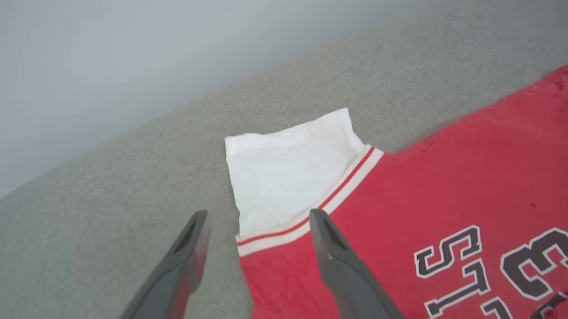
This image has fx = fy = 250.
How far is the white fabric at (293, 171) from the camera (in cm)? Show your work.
Actual span ≈ 13.9 cm
Edges: (232, 187), (355, 156)
Span in pixels = √((355 − 232)² + (187 − 156)²) = 127 px
Distance from the camera = focal length × actual span ÷ span in pixels = 250 × 13.9 ÷ 127 = 27.4 cm
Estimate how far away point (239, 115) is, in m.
0.323
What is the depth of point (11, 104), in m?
0.344
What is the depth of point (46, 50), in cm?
30.3
